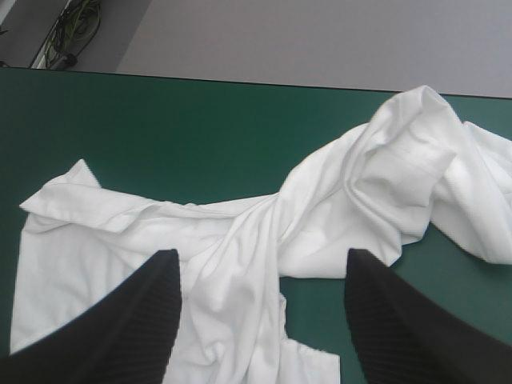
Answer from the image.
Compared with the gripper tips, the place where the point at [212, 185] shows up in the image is higher.
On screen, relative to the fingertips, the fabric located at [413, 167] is higher.
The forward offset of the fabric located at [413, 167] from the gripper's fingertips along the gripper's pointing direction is 19.4cm.
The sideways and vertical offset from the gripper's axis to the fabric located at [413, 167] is 12.3cm right and 3.4cm down.
